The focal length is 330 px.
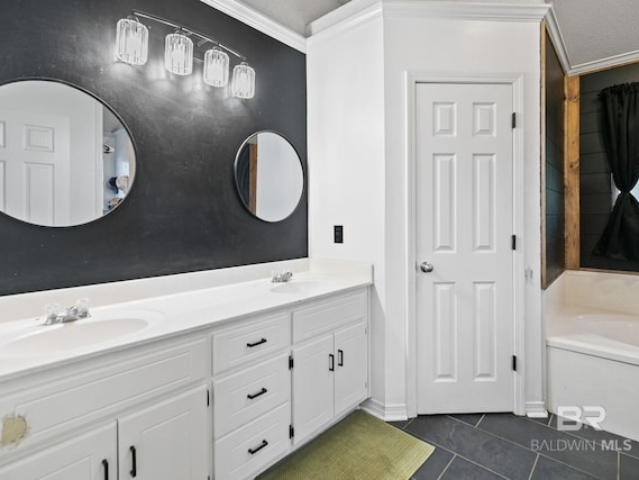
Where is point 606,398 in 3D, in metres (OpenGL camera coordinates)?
(1.66, -0.92, -1.99)

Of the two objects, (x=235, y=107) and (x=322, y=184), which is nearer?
(x=235, y=107)

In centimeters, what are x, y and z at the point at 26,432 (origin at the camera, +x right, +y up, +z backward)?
(-79, -52, -87)

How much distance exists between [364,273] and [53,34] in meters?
1.93

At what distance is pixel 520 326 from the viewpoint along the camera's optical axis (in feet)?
6.87

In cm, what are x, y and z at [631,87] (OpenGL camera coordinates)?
(254, 125, -280)

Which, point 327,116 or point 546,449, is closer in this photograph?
point 546,449

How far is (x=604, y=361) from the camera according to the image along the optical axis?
199 cm

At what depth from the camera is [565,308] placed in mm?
3004

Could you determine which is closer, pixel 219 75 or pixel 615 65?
pixel 219 75

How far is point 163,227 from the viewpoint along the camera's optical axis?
67.2 inches

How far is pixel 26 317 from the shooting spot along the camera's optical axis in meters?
1.29

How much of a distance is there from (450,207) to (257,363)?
146cm

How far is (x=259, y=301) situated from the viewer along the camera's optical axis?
5.16ft

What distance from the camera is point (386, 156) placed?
205cm

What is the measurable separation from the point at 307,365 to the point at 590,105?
3312 millimetres

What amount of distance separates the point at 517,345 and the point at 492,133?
1316 millimetres

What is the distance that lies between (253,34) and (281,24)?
0.89 feet

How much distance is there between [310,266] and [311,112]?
1.13 m

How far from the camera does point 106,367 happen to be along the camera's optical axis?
101 cm

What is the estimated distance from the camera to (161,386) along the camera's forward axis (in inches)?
44.7

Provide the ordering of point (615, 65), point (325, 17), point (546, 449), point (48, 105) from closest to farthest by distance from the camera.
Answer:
point (48, 105) < point (546, 449) < point (325, 17) < point (615, 65)

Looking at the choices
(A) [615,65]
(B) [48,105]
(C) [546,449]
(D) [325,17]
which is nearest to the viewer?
(B) [48,105]
